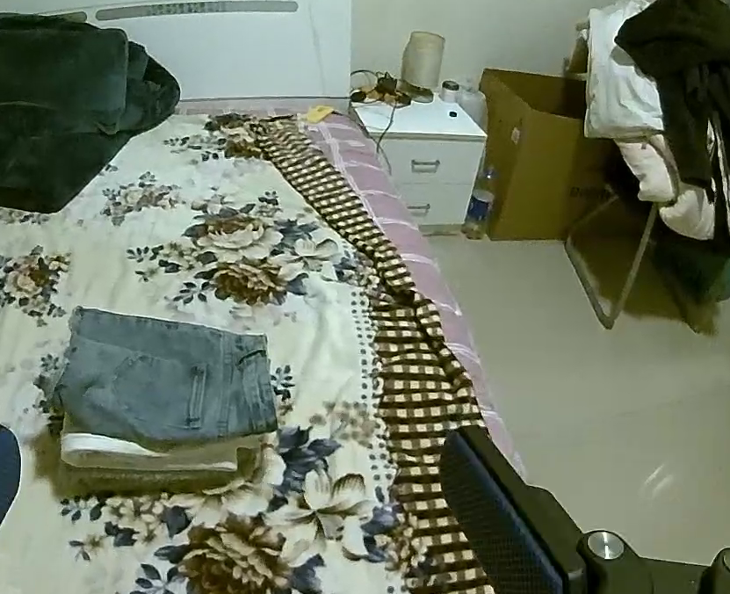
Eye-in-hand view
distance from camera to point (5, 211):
1.2 metres
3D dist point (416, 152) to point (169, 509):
1.6 metres
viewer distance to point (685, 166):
1.5 metres
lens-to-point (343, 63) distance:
1.9 metres
